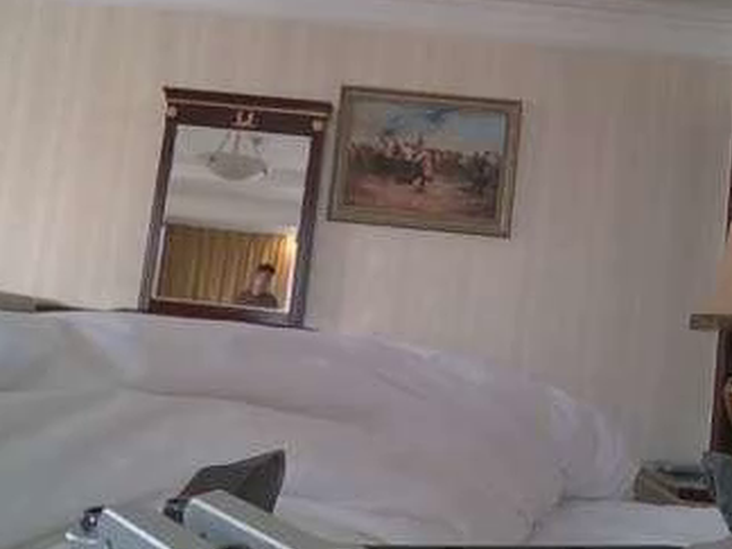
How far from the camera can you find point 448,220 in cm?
382.7

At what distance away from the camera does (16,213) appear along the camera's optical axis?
4.043 metres

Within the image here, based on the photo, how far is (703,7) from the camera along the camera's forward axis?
3753 millimetres

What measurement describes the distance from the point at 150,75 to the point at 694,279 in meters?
2.557

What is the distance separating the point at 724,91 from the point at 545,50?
805 mm

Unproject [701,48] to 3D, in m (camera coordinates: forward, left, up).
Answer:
(3.776, -1.482, 1.002)

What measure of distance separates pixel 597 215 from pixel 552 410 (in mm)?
2646

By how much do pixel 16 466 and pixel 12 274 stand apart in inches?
147.80

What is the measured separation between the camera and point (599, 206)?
12.346ft

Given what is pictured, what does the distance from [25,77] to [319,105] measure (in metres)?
1.344

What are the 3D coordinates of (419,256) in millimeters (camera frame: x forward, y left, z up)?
(3832, -234, 79)

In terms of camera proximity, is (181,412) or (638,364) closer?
(181,412)

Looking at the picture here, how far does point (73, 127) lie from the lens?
159.74 inches

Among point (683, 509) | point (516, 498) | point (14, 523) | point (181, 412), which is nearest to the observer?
point (14, 523)

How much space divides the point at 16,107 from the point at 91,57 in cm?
39.7

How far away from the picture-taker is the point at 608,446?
1574 millimetres

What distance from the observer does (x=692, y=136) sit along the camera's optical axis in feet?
12.283

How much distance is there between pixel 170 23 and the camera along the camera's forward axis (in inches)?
159.75

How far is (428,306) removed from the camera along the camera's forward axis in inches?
149.84

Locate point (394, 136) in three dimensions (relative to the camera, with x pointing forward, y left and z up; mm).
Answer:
(3888, -129, 606)

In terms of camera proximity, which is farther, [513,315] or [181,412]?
[513,315]

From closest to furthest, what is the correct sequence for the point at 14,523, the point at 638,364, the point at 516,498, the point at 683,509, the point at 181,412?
the point at 14,523
the point at 181,412
the point at 516,498
the point at 683,509
the point at 638,364

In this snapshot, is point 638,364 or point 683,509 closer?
point 683,509
